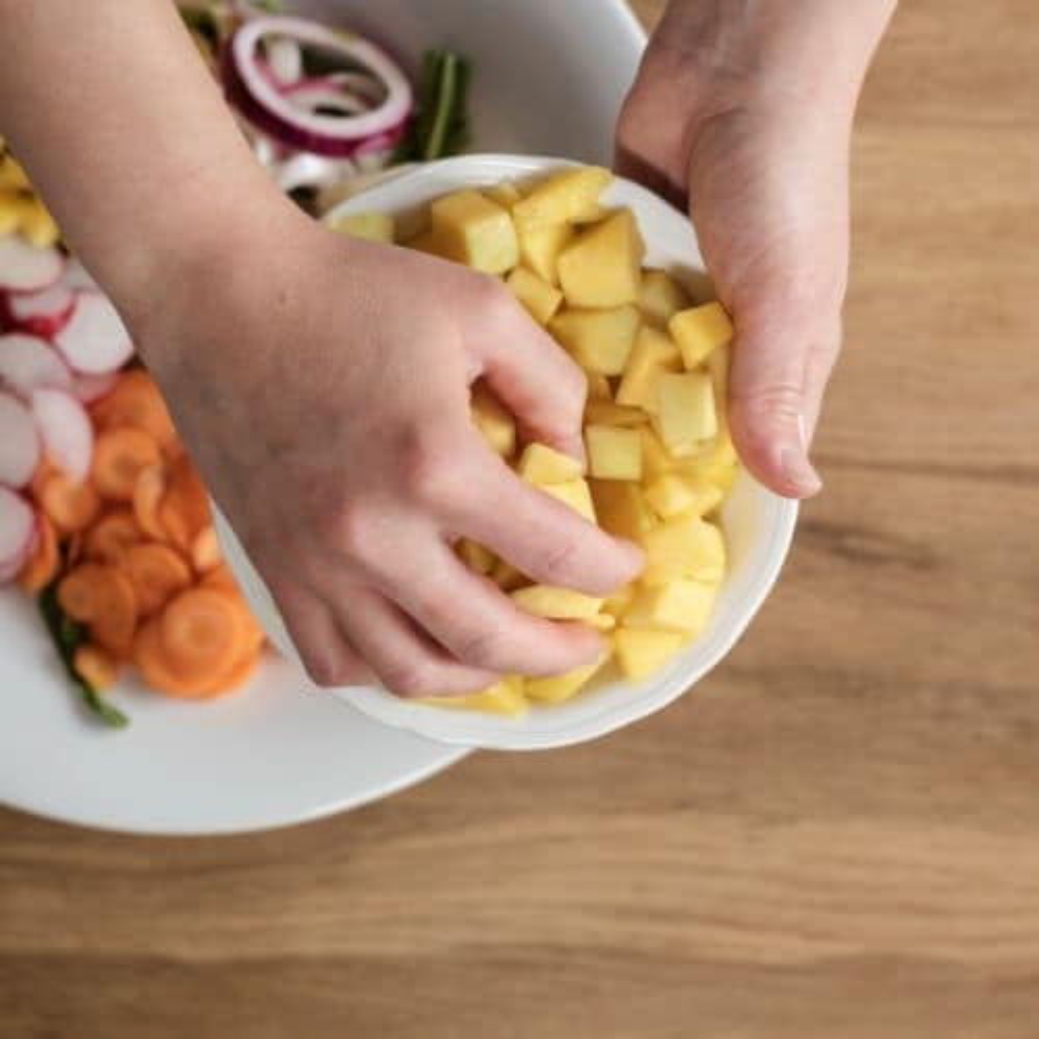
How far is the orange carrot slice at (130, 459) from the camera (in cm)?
88.2
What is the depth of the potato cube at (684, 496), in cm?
76.2
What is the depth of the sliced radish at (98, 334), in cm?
88.7
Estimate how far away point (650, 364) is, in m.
0.758
